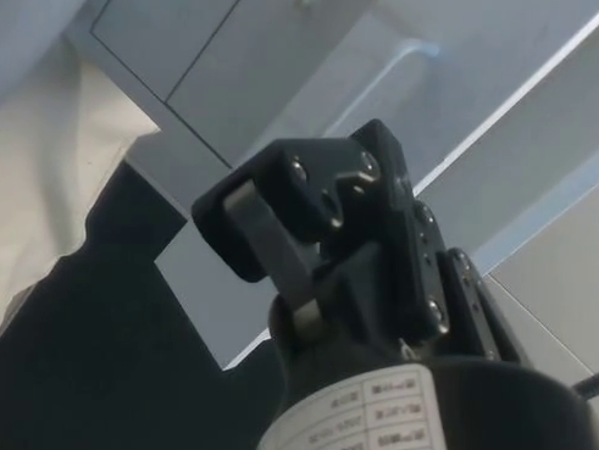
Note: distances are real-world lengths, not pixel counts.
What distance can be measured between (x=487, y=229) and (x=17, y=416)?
87.8 centimetres

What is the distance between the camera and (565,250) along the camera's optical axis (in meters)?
1.382

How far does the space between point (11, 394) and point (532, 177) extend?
3.048 feet

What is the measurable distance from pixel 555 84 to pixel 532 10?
0.181 m

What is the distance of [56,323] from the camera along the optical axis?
120.4 cm

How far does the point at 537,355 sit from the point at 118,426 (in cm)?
83.0

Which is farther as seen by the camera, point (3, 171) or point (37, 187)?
point (37, 187)

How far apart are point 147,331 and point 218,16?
780mm

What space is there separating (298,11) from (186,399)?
0.821 meters

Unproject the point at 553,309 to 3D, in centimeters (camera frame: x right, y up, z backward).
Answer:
(48.3, -16.1, -143.8)

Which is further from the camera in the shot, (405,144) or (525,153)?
(525,153)

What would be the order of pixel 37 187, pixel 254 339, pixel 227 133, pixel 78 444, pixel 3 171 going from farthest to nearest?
pixel 78 444
pixel 37 187
pixel 3 171
pixel 227 133
pixel 254 339

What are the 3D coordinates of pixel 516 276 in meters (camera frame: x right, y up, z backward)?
(0.415, -0.099, -1.442)

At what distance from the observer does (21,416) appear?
3.672ft

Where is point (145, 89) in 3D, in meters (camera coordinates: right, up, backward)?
(-0.116, 0.102, -0.560)

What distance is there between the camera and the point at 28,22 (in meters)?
0.486

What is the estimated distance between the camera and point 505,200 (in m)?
0.495

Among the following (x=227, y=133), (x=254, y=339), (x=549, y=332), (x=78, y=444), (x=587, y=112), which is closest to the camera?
(x=254, y=339)

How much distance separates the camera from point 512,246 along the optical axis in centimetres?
49.5

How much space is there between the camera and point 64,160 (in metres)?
0.727

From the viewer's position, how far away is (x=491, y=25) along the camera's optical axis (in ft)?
1.053

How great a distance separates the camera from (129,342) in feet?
3.950

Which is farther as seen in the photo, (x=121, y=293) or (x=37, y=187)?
(x=121, y=293)
